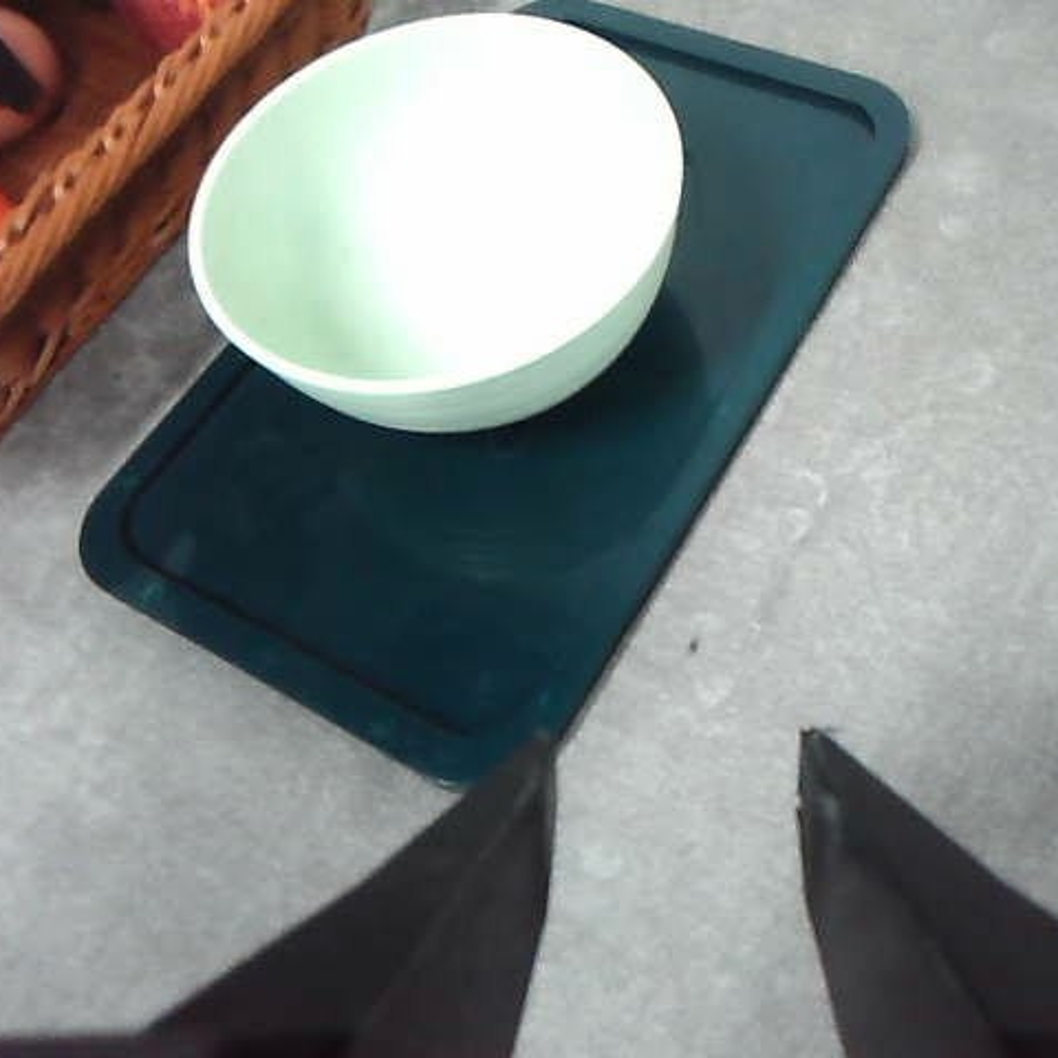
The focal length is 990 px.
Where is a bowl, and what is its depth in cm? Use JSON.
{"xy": [435, 210], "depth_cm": 32.1}
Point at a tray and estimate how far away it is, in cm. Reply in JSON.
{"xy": [391, 598], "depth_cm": 27.9}
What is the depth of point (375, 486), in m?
0.297
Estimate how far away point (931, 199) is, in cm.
32.7
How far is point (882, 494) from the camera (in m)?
0.283
